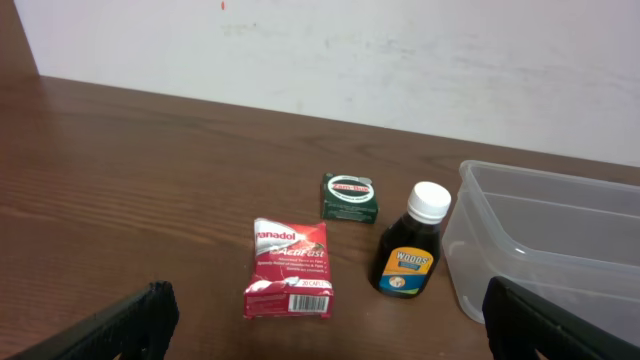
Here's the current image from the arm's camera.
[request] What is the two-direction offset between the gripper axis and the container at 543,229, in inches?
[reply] To line the gripper up with the container at 543,229 in its own frame, it should move 9.8 inches right and 5.4 inches down.
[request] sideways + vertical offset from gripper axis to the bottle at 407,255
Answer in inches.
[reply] The in-plane displacement from the gripper axis to the bottle at 407,255 amounts to 2.7 inches right and 3.9 inches down.
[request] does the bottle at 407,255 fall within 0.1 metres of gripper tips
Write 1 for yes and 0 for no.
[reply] 0
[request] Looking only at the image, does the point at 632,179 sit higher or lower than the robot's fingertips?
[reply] In the image, the point at 632,179 appears higher than the robot's fingertips.
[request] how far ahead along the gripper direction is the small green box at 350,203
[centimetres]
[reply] The small green box at 350,203: 24.8 centimetres.
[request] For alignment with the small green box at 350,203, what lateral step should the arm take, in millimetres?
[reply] That's 31 millimetres right.
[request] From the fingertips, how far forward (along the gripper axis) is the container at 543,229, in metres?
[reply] About 0.231 metres, forward only.
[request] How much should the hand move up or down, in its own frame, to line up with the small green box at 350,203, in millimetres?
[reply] It's 113 millimetres down in the gripper's frame.
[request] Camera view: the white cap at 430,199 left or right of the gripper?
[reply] Right, that's it.
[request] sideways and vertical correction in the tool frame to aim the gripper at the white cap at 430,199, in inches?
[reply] Move the gripper 3.1 inches right and 1.8 inches down.
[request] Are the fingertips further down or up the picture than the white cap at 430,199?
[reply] In the picture, the fingertips appear further down.
